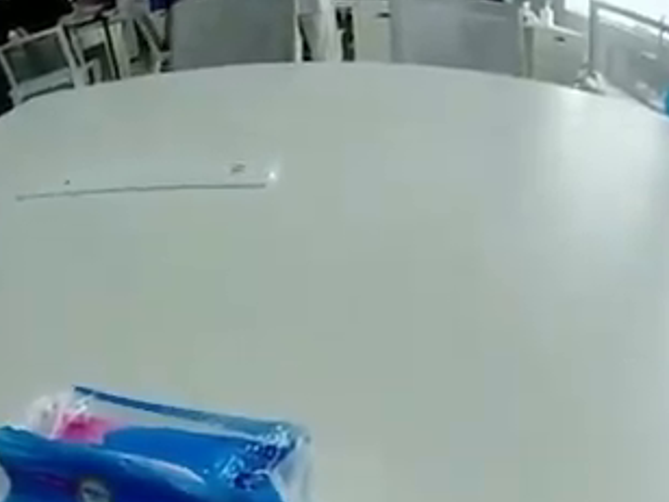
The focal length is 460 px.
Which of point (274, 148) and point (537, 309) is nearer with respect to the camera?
point (537, 309)

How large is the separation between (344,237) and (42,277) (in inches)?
9.29

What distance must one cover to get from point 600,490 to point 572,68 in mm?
3154

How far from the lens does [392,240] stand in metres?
0.34

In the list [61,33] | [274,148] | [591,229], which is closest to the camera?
[591,229]

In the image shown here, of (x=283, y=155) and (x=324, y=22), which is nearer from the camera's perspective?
(x=283, y=155)

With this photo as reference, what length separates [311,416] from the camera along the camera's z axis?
211mm

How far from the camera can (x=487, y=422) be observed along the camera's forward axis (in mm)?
209

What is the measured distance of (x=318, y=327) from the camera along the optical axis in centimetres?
26.3

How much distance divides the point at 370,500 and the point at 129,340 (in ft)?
0.55

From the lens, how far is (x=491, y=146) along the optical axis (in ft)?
1.70

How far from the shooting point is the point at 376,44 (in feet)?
8.91

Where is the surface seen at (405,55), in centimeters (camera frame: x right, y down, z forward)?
(24.5, -61.0, 133.9)

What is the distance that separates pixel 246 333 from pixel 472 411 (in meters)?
0.13

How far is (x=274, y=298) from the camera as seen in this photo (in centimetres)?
28.3

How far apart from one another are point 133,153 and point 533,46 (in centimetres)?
283.7

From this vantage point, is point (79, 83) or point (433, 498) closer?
point (433, 498)

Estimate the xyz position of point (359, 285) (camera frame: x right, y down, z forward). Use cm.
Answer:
(1.6, 2.2, 29.4)

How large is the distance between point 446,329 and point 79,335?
8.88 inches

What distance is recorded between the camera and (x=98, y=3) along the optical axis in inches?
113.80

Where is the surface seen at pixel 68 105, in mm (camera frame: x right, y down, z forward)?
(-521, -324, 798)

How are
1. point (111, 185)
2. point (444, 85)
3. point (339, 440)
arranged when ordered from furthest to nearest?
point (444, 85), point (111, 185), point (339, 440)

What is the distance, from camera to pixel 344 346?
0.25 meters
